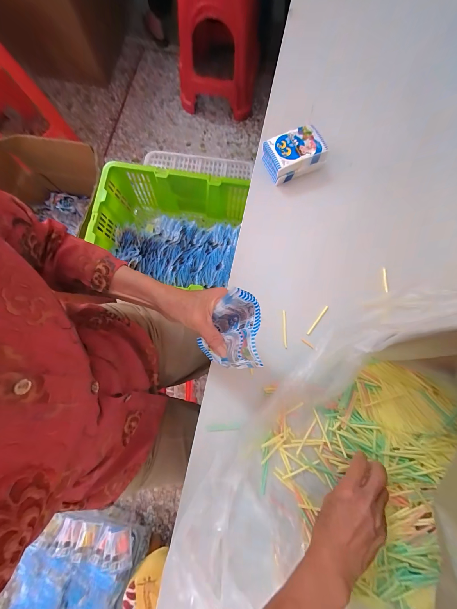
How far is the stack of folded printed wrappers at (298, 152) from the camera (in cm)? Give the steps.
Edges: (264, 166), (323, 140)
Physical size ≈ 12.3 cm
Apparent size = √((323 − 264)² + (166 − 140)²) = 64 px
Focal length ≈ 240 px
Distance from the camera = focal length × physical size ÷ apparent size = 240 × 12.3 ÷ 64 = 46.1 cm
